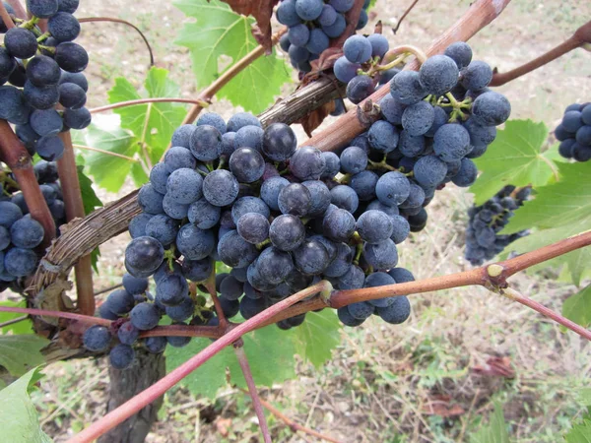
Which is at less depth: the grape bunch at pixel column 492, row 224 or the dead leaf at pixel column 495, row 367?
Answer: grape bunch
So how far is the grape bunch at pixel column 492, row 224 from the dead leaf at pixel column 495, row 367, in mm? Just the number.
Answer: 287
